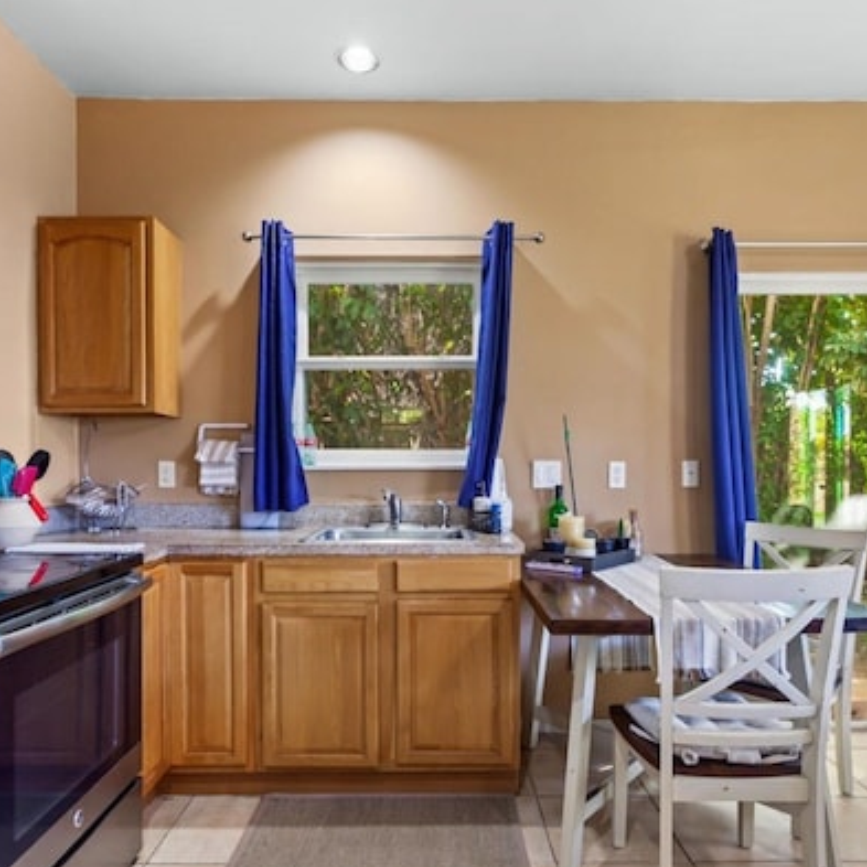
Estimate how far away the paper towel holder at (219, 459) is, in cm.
296.8
